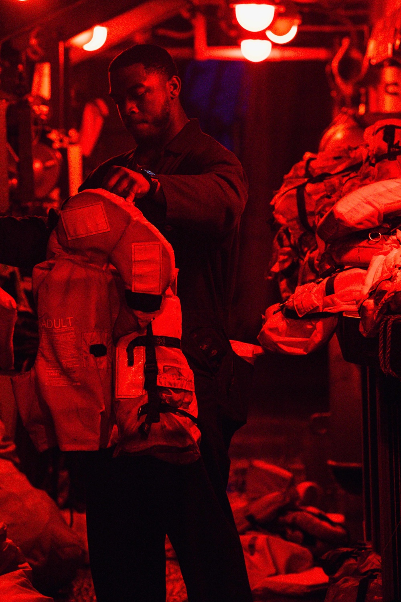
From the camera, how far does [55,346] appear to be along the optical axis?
13.3ft

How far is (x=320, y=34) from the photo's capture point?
611 inches

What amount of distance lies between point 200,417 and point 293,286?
94.2 inches

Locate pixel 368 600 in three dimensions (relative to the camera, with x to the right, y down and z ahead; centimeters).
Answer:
(58, 103, 525)

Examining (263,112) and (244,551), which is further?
(263,112)

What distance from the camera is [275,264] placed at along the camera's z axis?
6812 mm

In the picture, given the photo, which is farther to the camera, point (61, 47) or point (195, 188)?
point (61, 47)

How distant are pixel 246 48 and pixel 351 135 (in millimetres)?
3577

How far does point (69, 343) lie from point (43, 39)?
6306mm

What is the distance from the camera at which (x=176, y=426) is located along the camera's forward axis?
3797 mm

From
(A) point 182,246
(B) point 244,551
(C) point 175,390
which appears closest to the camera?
(C) point 175,390

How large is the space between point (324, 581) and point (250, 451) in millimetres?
6708

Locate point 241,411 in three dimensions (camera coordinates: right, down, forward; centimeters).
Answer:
(13, 34, 475)

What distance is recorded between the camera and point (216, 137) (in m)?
15.7

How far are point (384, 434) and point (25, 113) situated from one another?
469 cm

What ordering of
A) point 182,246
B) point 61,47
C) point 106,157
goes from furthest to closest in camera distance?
point 106,157
point 61,47
point 182,246

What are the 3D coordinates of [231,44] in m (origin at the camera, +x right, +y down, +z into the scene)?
(0.29, -2.42, 14.37)

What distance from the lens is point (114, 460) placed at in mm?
4465

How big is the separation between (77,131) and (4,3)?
5.23m

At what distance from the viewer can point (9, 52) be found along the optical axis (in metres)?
8.72

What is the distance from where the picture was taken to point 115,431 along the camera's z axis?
414 centimetres

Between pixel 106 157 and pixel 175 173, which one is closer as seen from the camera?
pixel 175 173

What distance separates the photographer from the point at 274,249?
22.8ft
